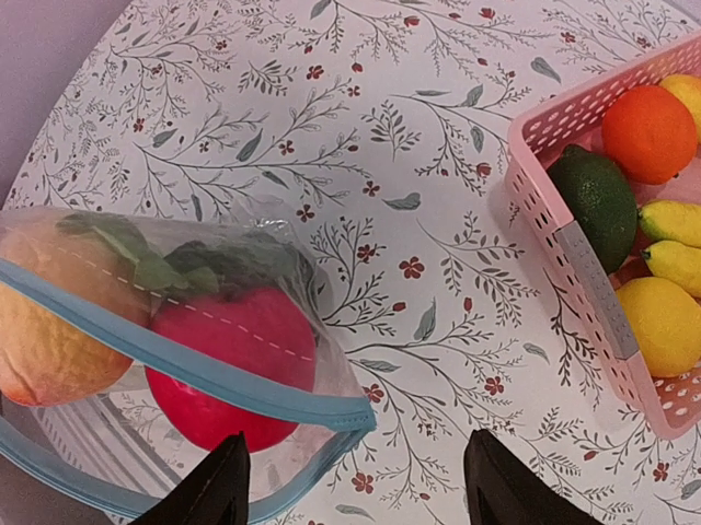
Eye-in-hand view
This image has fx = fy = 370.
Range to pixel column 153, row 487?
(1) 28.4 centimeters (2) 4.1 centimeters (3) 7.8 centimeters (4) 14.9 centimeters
1

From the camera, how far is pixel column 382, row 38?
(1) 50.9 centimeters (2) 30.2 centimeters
2

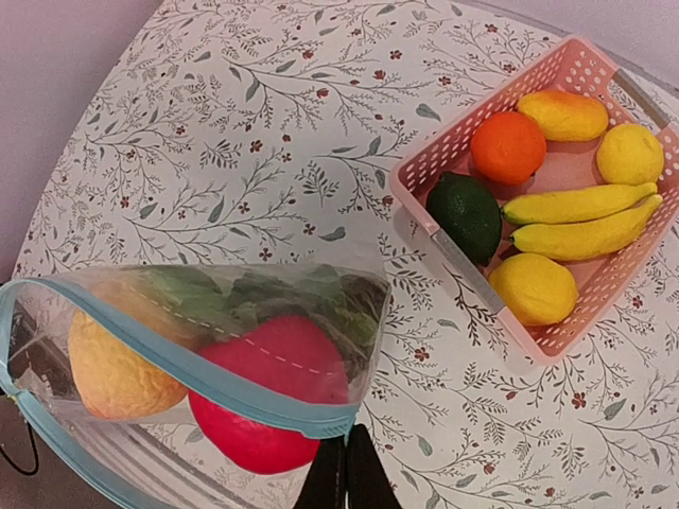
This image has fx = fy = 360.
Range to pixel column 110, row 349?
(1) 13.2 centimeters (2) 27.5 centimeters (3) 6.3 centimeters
1

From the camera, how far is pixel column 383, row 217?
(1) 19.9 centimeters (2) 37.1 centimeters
2

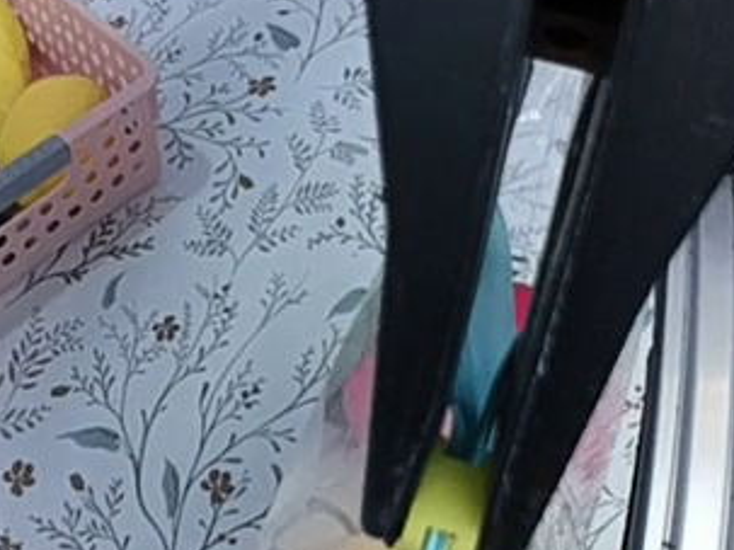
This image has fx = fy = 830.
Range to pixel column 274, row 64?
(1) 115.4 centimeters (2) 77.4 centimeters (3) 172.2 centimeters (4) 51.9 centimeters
4

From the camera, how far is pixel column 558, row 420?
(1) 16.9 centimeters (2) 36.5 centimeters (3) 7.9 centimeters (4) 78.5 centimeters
3

